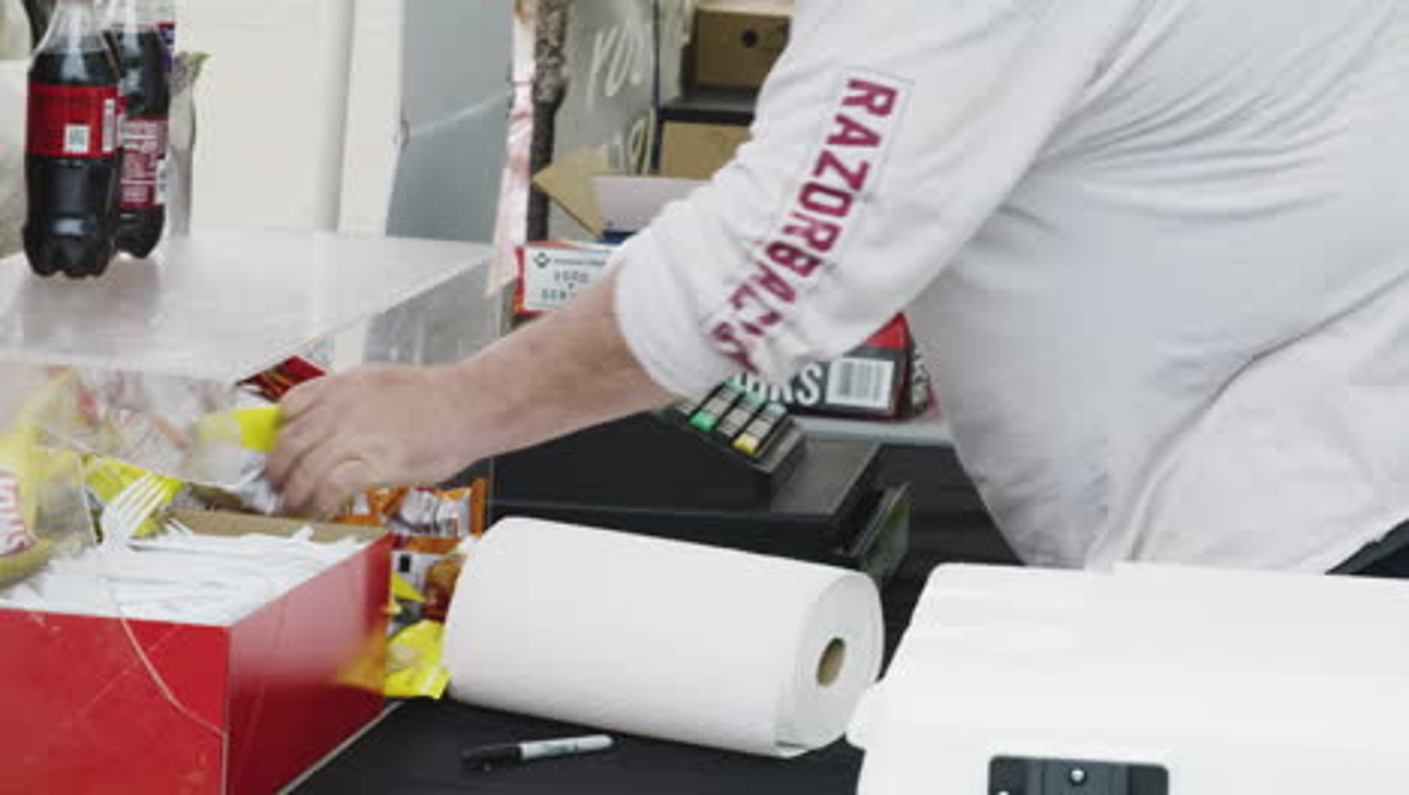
The segment joining the paper towel roll at pixel (663,639) and the black marker at pixel (531,751) has a length of 0.4 ft.
Along the camera's viewing axis, the paper towel roll at pixel (663,639) is 7.6 ft out.
Between the spot at pixel (152,486) and the spot at pixel (817,97), the distance is 1.7 ft.
The real-world distance between the spot at pixel (1383,281) and the spot at pixel (706,633) is approximately 1.7 ft.
From where the picture was taken, the spot at pixel (706,633) is about 7.6 ft away.
The black marker at pixel (531,751) is at a depth of 7.4 ft.
